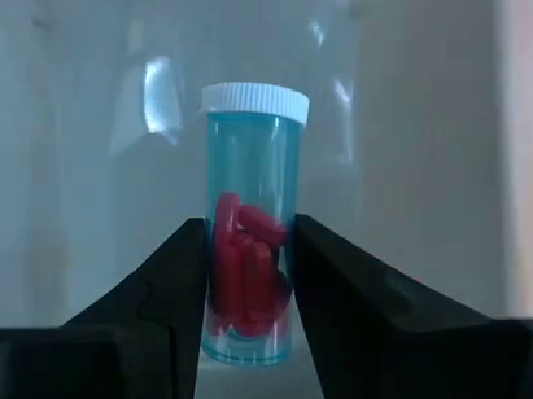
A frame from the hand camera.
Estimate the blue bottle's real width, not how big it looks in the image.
About 1.8 centimetres
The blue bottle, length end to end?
About 6.0 centimetres
